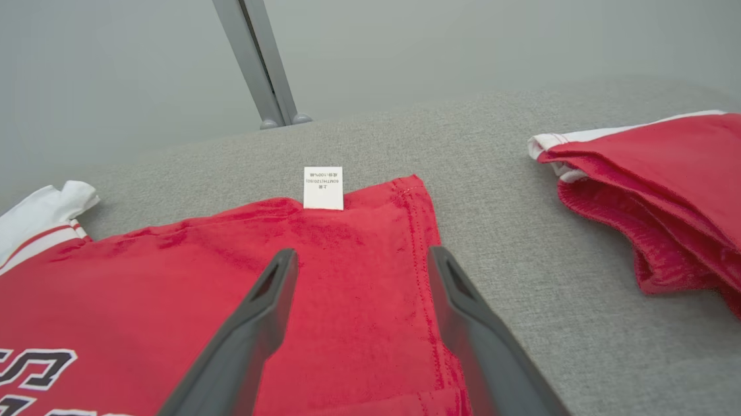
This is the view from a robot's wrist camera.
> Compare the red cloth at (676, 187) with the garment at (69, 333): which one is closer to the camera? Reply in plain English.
Closer: the red cloth
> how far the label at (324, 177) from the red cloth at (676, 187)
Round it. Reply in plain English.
Just about 0.18 m.
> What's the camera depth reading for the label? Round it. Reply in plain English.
Around 0.22 m.
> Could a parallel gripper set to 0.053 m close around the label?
Yes
